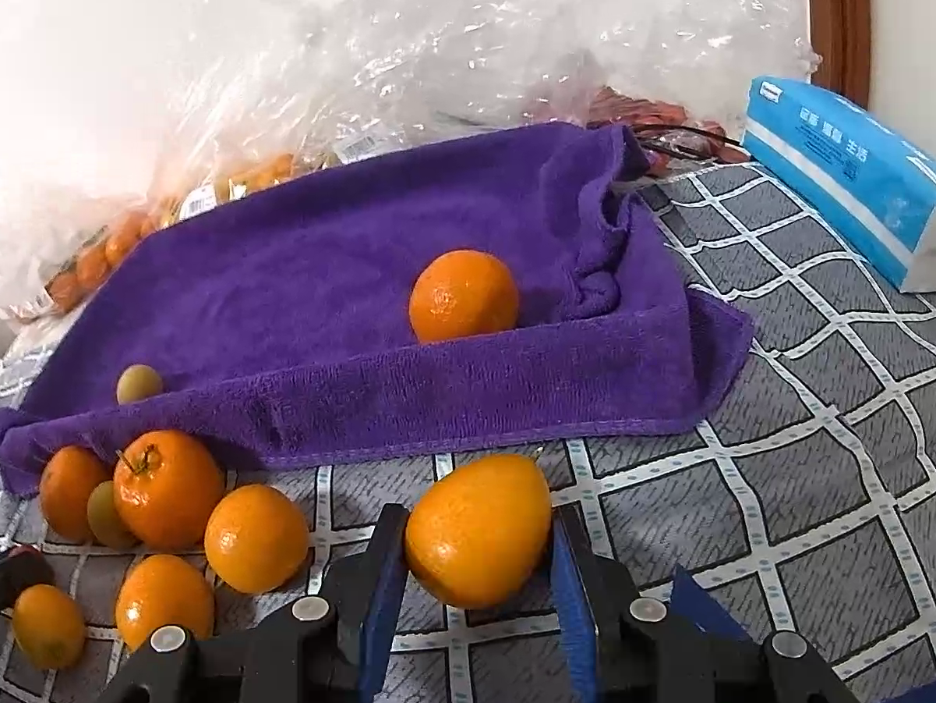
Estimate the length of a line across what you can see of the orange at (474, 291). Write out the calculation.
True size ≈ 3.6 cm
Edge pixels: (409, 301), (515, 285)
Apparent size = √((515 - 409)² + (301 - 285)²) = 107 px
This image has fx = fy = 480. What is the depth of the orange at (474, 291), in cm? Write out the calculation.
Distance from the camera = focal length · true size / apparent size = 480 · 3.6 / 107 = 16.1 cm
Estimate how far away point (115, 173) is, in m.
0.38
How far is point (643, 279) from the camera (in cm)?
15.7
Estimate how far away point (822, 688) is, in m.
0.05
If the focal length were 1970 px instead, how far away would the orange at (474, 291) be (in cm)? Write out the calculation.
Distance from the camera = focal length · true size / apparent size = 1970 · 3.6 / 107 = 66.3 cm
